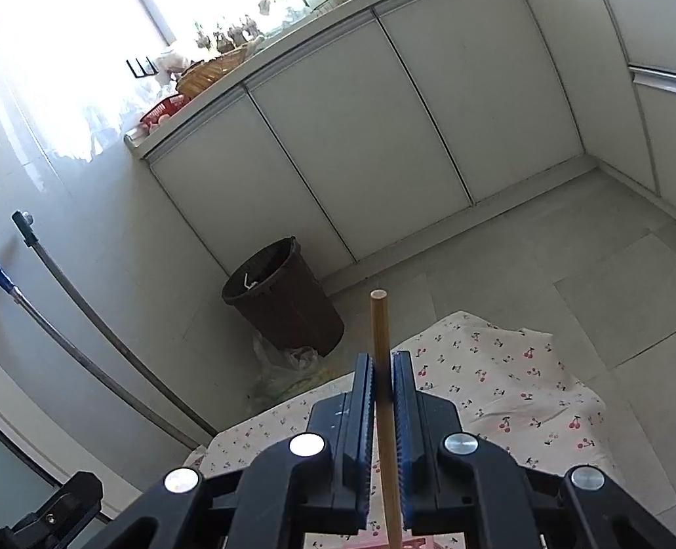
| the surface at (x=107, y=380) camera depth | 0.632 m |
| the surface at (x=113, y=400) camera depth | 0.693 m |
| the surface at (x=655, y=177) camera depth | 0.685 m |
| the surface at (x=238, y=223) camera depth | 1.237 m |
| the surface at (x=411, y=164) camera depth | 1.113 m |
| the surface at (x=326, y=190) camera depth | 1.168 m |
